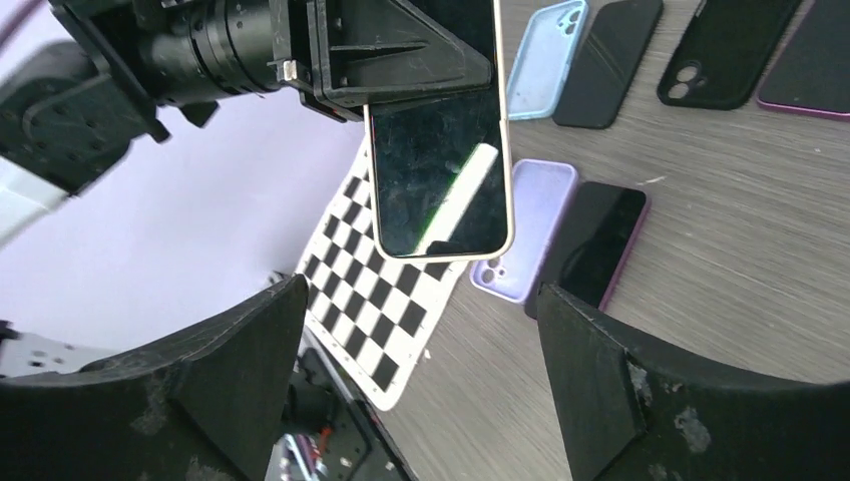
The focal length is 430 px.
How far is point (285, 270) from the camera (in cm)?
81.7
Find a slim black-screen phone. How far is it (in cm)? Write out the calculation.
Pixel: (609, 207)
Edges: (559, 227), (627, 256)
Apparent size = √((627 - 559)² + (256 - 227)²) = 74 px
Actual size ≈ 7.0 cm
Depth = focal length · actual size / apparent size = 430 · 7.0 / 74 = 40.7 cm
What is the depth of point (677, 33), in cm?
41.9
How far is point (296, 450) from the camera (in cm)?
58.8
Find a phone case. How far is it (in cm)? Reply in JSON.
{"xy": [553, 30], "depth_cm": 52.4}
